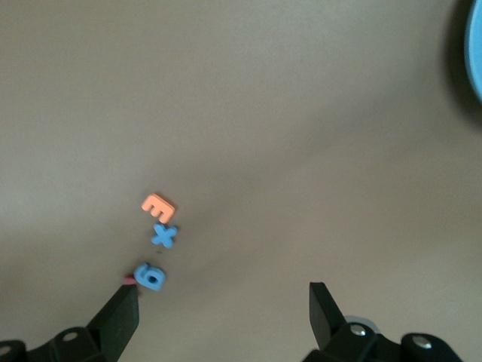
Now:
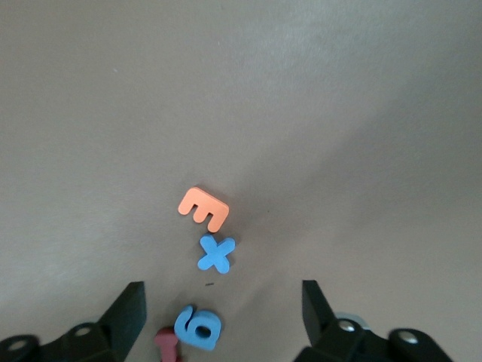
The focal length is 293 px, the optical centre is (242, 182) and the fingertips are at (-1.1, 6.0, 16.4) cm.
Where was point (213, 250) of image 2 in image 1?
[162, 233]
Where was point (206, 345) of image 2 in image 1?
[155, 287]
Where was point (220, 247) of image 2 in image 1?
[167, 232]
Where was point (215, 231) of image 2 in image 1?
[164, 222]
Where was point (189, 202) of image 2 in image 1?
[148, 203]
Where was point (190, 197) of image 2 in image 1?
[149, 200]
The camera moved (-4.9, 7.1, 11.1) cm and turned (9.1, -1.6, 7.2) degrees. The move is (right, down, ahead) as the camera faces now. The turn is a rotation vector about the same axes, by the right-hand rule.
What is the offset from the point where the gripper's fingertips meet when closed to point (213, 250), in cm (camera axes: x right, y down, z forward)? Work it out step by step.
Match in image 1: (162, 233)
Lens distortion: small
Without the rotation = (162, 233) rotated by (-9.1, 1.6, -7.2) degrees = (178, 292)
Parallax in y = 292 - 250 = 42 px
Pixels from centre = 292 - 182 = 110 px
Depth = (focal length × move down - pixels from centre × move ahead) / parallax = (293 × 7.1 - 110 × 11.1) / 42 = (2080.3 - 1221) / 42 = 859.3 / 42 = 20.5 cm
Right of the camera = (x - centre x) × depth / focal length = (213 - 242) × 20.5 / 293 = -2.0 cm
Down from the camera = (y - centre y) × depth / focal length = (250 - 182) × 20.5 / 293 = 4.8 cm
From the fingertips = (right, down, depth) - fingertips = (-2.0, 4.8, 20.5) - (-1.1, 6.0, 16.4) = (-0.9, -1.2, 4.1) cm
Between the fingers? no
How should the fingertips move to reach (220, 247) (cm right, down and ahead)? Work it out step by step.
Match in image 1: (167, 232)
Lens distortion: small
Without the rotation = (167, 232) rotated by (-9.1, 1.6, -7.2) degrees = (183, 290)
Parallax in y = 290 - 247 = 43 px
Pixels from centre = 290 - 182 = 108 px
Depth = (focal length × move down - pixels from centre × move ahead) / parallax = (293 × 7.1 - 108 × 11.1) / 43 = (2080.3 - 1198.8) / 43 = 881.5 / 43 = 20.5 cm
Right of the camera = (x - centre x) × depth / focal length = (220 - 242) × 20.5 / 293 = -1.5 cm
Down from the camera = (y - centre y) × depth / focal length = (247 - 182) × 20.5 / 293 = 4.5 cm
From the fingertips = (right, down, depth) - fingertips = (-1.5, 4.5, 20.5) - (-1.1, 6.0, 16.4) = (-0.4, -1.5, 4.1) cm
Between the fingers? no
